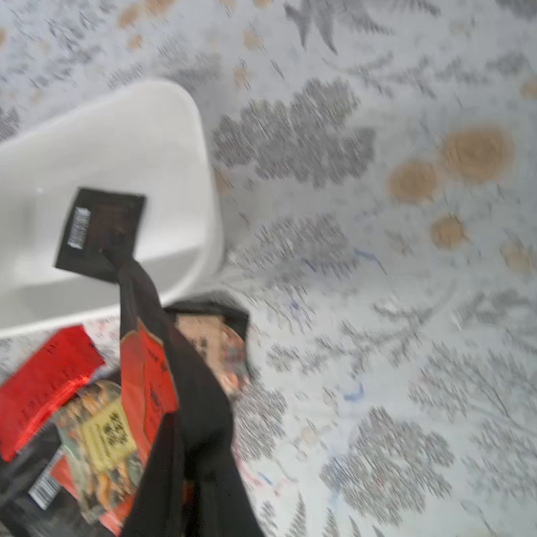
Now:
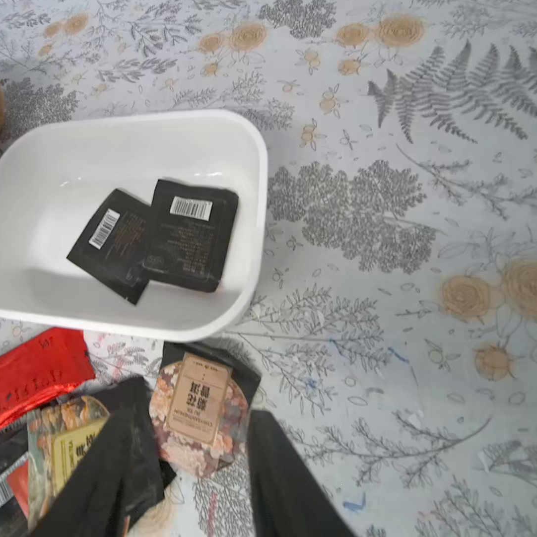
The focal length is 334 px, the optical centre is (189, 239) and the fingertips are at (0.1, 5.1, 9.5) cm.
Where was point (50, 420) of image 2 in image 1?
[75, 412]
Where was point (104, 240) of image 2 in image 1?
[83, 238]
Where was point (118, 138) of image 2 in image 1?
[63, 139]
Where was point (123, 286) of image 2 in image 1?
[110, 273]
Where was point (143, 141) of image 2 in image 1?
[87, 134]
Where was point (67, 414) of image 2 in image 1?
[88, 402]
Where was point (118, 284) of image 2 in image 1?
[106, 273]
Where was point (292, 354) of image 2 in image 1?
[272, 285]
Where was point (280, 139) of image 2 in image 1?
[216, 90]
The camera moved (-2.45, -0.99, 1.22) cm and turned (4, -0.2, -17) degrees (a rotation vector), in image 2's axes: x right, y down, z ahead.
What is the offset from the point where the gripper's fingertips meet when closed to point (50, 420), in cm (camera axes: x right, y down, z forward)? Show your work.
Same point in image 1: (75, 412)
Lens distortion: small, but non-square pixels can throw off triangulation
Depth ≈ 24.7 cm
Right of the camera ≈ -10.3 cm
Down from the camera ≈ 12.5 cm
Offset = (right, down, depth) - fingertips = (-10.3, 12.5, 24.7) - (0.1, 5.1, 9.5) = (-10.4, 7.4, 15.2) cm
Between the fingers? no
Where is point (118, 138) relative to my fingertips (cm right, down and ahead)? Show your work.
Same point in image 1: (63, 139)
Lens distortion: small, but non-square pixels can throw off triangulation
Depth ≈ 29.7 cm
Right of the camera ≈ -6.3 cm
Down from the camera ≈ -8.4 cm
Offset = (right, down, depth) - fingertips = (-6.3, -8.4, 29.7) - (0.1, 5.1, 9.5) = (-6.4, -13.5, 20.2) cm
Between the fingers? no
